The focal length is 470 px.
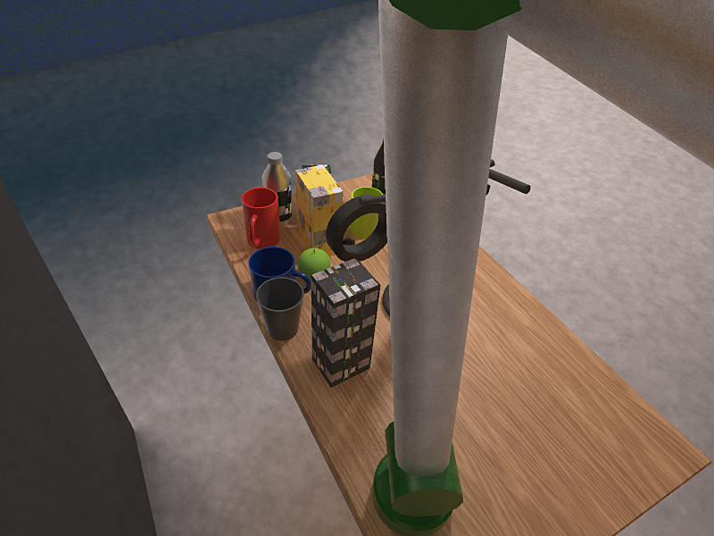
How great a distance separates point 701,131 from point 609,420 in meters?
0.683

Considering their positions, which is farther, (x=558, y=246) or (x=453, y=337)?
(x=558, y=246)

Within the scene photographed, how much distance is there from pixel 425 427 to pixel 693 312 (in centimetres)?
199.4

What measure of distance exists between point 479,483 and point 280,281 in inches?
17.41

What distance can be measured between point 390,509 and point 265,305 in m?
0.387

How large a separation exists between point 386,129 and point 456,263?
0.326 feet

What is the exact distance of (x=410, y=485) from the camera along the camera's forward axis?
537mm

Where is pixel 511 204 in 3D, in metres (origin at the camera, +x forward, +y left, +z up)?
(2.452, -0.800, 0.330)

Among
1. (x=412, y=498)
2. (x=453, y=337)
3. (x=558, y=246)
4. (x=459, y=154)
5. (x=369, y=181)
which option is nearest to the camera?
(x=459, y=154)

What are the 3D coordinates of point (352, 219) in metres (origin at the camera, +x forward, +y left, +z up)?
(0.683, 0.007, 0.070)

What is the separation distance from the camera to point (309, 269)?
0.909 metres

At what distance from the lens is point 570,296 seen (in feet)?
6.506

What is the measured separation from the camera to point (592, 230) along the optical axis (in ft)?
7.637

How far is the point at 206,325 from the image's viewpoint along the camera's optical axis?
176.2 cm

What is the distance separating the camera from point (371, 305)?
2.245 ft

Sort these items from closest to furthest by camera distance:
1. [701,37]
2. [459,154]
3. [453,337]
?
[701,37]
[459,154]
[453,337]

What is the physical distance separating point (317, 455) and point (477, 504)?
2.821 ft

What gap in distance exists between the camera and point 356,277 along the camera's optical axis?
0.672 m

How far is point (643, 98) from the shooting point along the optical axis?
0.659ft

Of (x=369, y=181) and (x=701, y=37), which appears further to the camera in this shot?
(x=369, y=181)

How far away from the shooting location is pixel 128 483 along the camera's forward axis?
1.098m

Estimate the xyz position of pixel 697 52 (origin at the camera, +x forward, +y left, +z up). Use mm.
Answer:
(180, -129, 82)

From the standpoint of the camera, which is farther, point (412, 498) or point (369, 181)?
point (369, 181)
